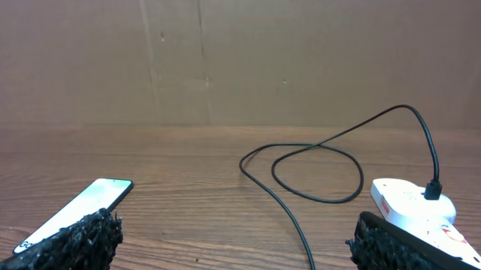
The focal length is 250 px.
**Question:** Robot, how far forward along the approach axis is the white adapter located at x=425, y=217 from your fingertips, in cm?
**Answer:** About 13.5 cm, forward only.

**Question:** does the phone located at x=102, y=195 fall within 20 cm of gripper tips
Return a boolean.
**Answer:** False

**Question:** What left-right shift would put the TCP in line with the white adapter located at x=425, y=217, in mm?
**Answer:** It's 206 mm right.

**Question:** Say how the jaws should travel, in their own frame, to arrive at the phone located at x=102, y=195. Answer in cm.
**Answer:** Go 22.3 cm left, 18.4 cm down and 24.4 cm forward.

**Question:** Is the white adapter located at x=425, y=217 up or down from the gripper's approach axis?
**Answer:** Move down.

